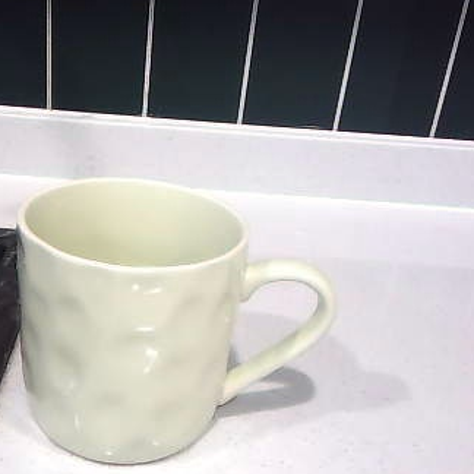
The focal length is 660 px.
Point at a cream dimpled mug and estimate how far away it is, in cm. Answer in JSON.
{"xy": [132, 321], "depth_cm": 23.7}
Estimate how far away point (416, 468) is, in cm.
27.8
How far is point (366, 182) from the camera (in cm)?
54.5
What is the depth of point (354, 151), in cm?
53.5
